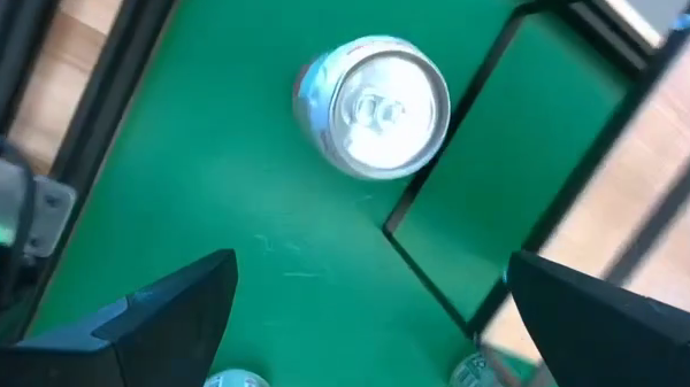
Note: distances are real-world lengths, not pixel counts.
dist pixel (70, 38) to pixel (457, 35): 261 mm
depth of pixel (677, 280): 390 mm
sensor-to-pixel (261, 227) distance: 290 mm
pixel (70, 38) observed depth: 232 mm
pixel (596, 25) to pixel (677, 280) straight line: 291 mm
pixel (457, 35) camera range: 279 mm
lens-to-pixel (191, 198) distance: 273 mm
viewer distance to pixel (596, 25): 283 mm
